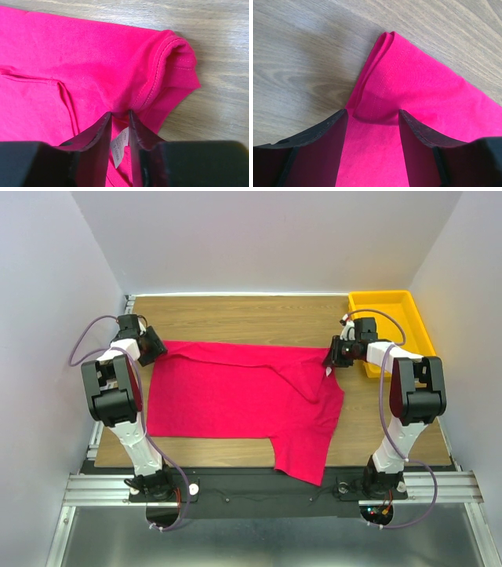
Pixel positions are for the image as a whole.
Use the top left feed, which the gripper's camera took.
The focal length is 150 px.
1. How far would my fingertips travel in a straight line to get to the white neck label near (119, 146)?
3.0 cm
